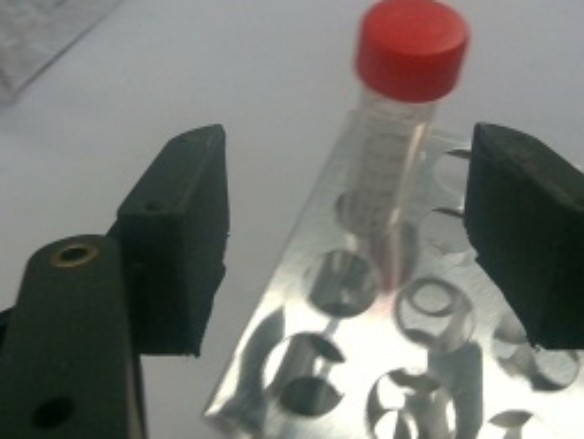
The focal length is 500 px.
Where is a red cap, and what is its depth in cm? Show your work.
Location: (412, 28)
Endpoints: (362, 37), (461, 62)
Span in the image = sqrt((461 - 362)^2 + (62 - 37)^2) = 102 px
Physical span ≈ 1.9 cm
Distance = focal length * physical span / span in the image = 500 * 1.9 / 102 = 9.3 cm
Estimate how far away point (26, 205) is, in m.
0.235
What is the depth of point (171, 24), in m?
0.329
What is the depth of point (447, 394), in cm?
10.7
